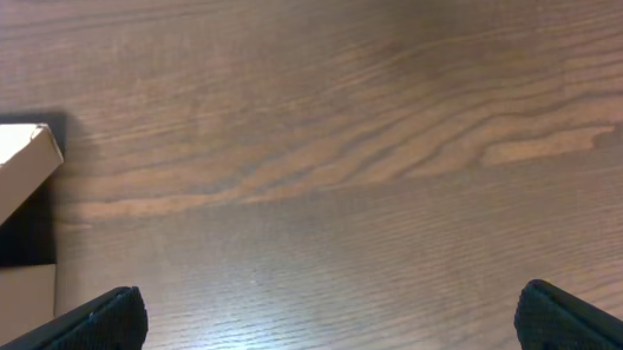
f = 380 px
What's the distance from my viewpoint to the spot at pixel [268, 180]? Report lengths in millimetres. 354 millimetres
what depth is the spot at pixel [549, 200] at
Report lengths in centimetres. 32.6 centimetres
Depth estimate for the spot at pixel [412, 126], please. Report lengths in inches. 13.6 inches
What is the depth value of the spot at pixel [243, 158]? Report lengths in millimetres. 358 millimetres
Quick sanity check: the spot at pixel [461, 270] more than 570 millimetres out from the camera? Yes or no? No
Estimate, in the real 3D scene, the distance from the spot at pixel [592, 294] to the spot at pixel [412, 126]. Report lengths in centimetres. 21.1 centimetres
